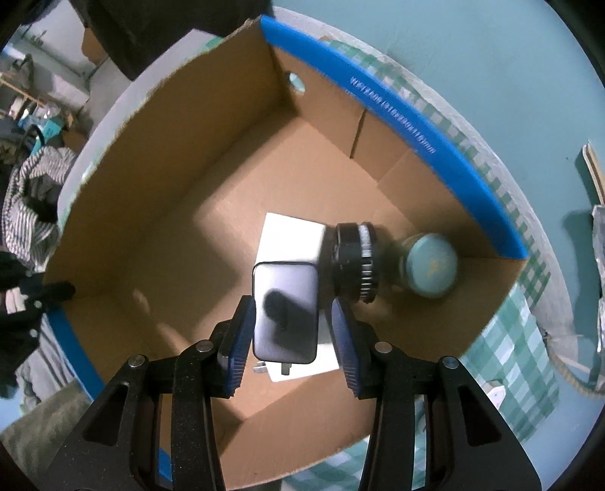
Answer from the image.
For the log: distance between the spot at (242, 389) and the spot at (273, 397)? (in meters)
Roughly 0.033 m.

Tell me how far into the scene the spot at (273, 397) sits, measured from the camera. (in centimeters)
Estimated at 19.9 cm.

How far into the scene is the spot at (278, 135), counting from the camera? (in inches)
About 8.1 in from the camera.

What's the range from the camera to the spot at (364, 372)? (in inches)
Its depth is about 2.7 in.

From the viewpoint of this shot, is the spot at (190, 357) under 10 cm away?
yes

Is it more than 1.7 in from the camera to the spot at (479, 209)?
yes

